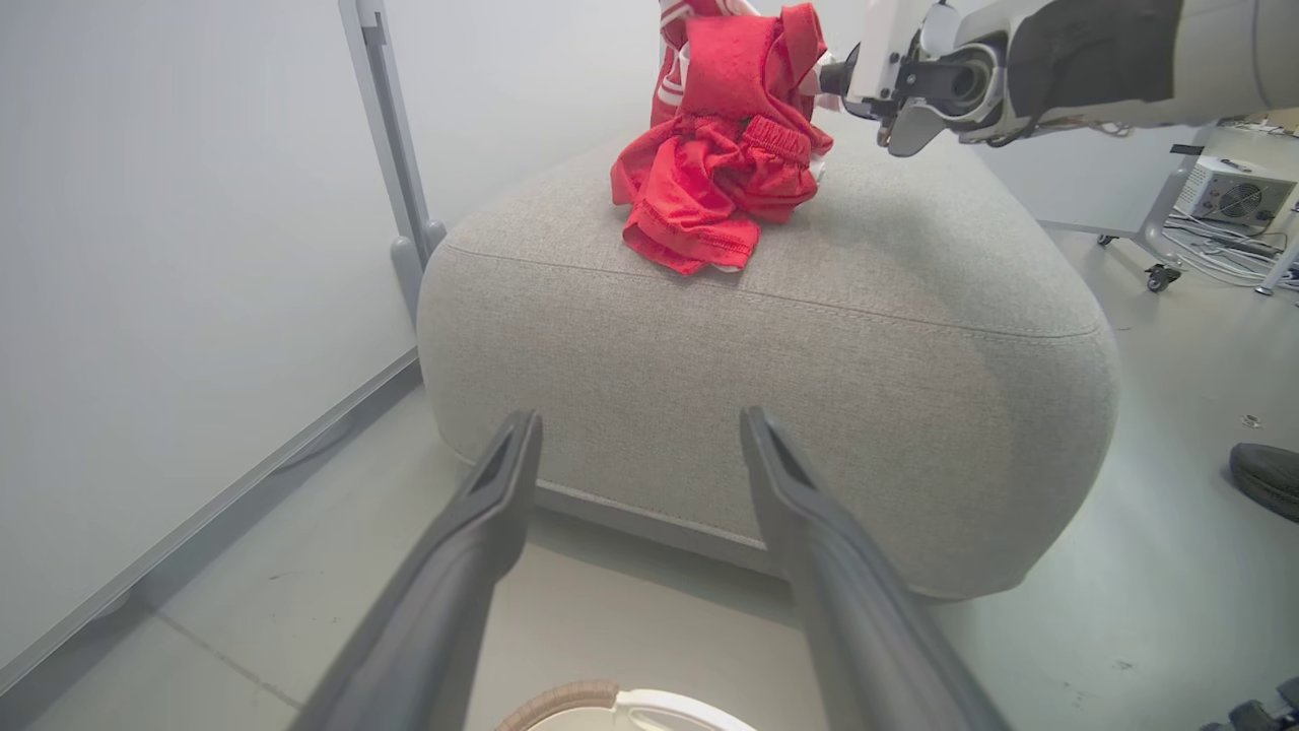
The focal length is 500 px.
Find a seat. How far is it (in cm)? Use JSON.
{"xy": [762, 355], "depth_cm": 34.3}
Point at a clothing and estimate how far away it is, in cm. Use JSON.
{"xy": [709, 172], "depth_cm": 34.4}
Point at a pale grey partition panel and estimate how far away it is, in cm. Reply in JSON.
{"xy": [152, 306], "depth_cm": 43.0}
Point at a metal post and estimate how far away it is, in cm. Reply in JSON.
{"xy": [390, 132], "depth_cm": 65.2}
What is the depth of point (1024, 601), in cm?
52.6
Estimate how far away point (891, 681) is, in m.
0.053
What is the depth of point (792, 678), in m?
0.464
